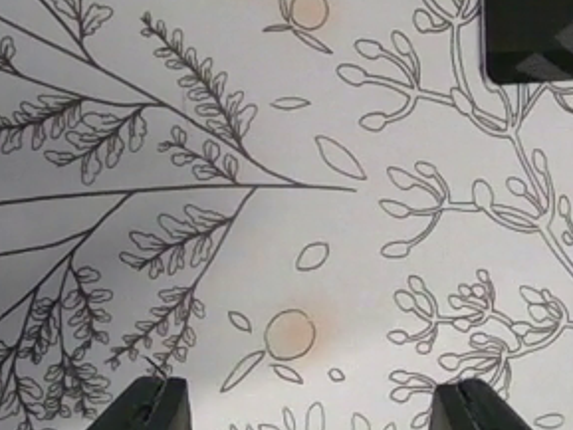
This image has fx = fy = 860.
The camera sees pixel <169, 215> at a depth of 5.5 inches.
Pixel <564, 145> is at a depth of 6.4 inches.
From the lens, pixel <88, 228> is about 5.3 inches away.
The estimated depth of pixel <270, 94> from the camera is 5.5 inches.
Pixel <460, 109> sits 6.0 inches from the camera.
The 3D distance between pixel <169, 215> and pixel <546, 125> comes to 2.9 inches.
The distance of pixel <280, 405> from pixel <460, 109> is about 2.4 inches.
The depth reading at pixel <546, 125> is 6.3 inches.
